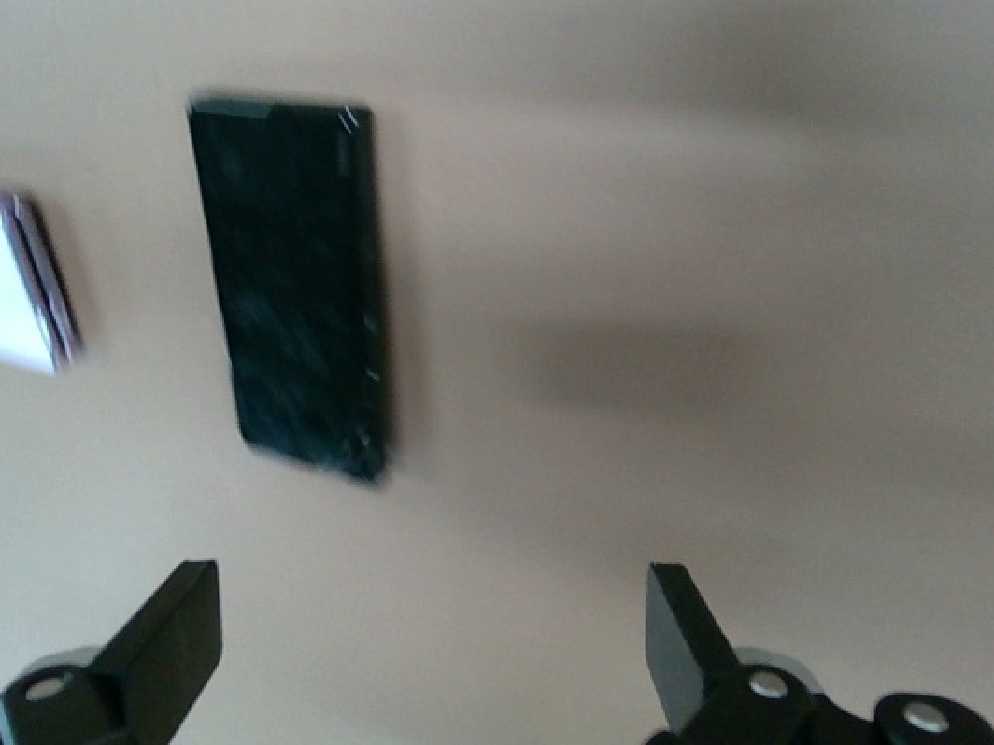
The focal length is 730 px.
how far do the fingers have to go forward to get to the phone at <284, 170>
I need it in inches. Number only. 4
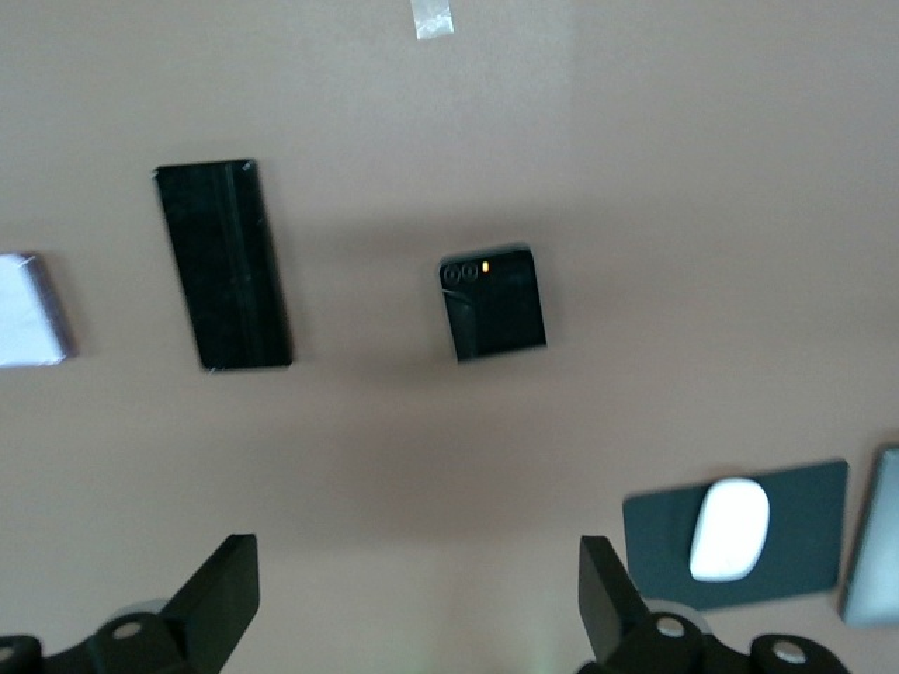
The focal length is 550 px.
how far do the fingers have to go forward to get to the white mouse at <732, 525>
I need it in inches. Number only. 12
